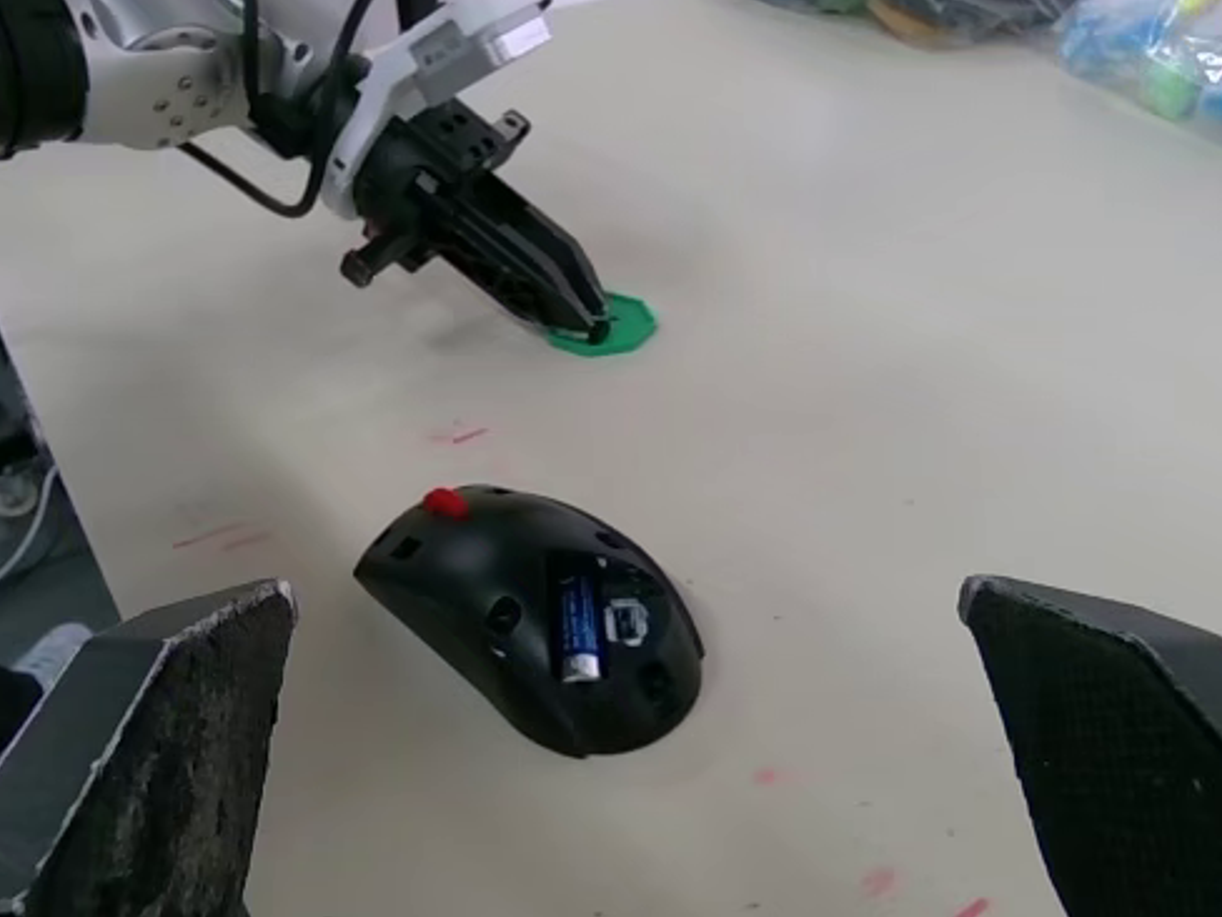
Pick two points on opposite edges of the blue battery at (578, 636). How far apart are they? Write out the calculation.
Actual span ≈ 2.9 cm
Edges: (574, 574), (581, 679)
Apparent span = sqrt((581 - 574)^2 + (679 - 574)^2) = 105 px
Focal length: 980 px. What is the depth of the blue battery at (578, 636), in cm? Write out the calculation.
Distance from the camera = focal length * actual span / apparent span = 980 * 2.9 / 105 = 27.1 cm
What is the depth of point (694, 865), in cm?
22.7
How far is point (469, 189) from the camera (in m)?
0.377
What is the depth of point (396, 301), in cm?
43.9
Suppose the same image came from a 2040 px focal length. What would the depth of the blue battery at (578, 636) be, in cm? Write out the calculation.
Distance from the camera = focal length * actual span / apparent span = 2040 * 2.9 / 105 = 56.3 cm
